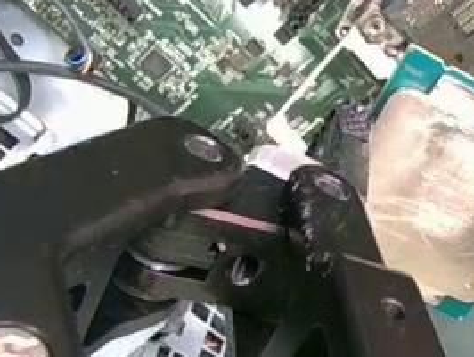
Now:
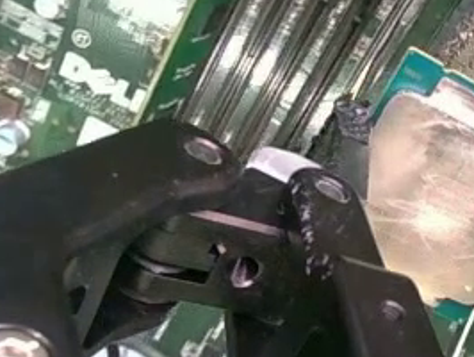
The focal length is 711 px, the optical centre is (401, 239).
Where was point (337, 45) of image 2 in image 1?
out of view
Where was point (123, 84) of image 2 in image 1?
out of view
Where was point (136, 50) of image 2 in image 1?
out of view
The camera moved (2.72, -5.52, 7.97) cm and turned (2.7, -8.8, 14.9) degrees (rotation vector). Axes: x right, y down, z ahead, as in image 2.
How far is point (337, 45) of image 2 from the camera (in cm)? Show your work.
Same point in image 1: out of view, so can't triangulate
Estimated depth ≈ 19.8 cm
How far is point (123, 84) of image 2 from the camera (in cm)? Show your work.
Same point in image 1: out of view, so can't triangulate
Estimated depth ≈ 20.7 cm
